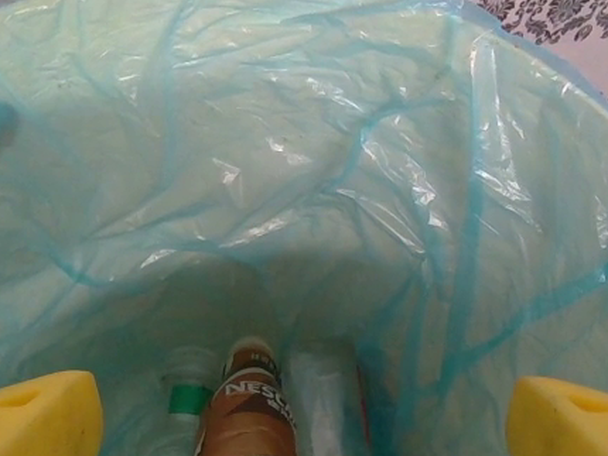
estimated depth of the spot at (512, 174): 20.5 centimeters.
the spot at (43, 7) camera distance: 17.6 centimeters.
less depth (the spot at (275, 44) vs the spot at (88, 352)): The spot at (275, 44).
the spot at (417, 184) distance from the spot at (512, 174): 4.7 centimeters.
camera range to the spot at (573, 9): 37.4 centimeters.
